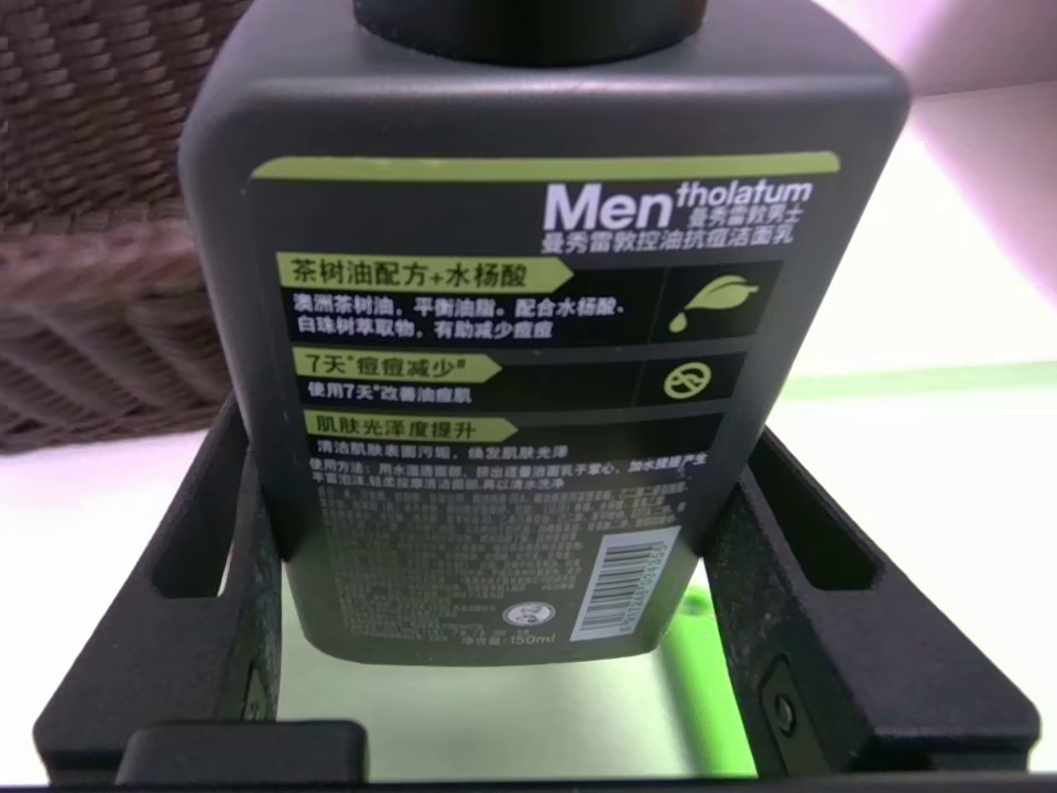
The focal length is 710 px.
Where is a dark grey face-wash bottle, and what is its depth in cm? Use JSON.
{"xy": [531, 191], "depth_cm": 6.2}
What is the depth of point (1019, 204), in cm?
27.4
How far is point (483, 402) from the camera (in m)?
0.080
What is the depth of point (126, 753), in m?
0.063
